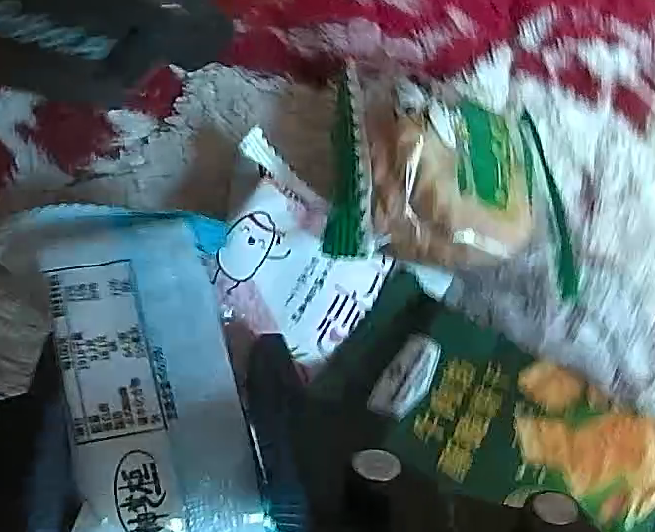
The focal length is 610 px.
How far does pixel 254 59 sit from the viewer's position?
18.7cm

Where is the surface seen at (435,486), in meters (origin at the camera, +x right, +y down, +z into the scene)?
(0.017, 0.031, 0.083)

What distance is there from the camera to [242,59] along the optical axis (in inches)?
7.31

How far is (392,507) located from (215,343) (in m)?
0.046

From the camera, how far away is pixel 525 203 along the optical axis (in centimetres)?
16.5

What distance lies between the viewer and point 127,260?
4.23 inches

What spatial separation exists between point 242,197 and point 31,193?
57mm

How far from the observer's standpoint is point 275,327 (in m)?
0.140

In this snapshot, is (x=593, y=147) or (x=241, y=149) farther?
(x=593, y=147)

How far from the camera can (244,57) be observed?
0.186 m

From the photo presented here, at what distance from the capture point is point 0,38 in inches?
2.57

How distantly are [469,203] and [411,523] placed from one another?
9.8cm

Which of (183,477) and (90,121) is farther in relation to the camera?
(90,121)

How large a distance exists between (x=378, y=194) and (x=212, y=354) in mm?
64

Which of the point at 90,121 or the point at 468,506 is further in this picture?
the point at 90,121

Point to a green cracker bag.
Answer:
[545,433]

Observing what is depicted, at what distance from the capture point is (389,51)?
0.685 feet

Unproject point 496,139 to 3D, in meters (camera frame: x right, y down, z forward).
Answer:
(0.050, -0.034, 0.168)
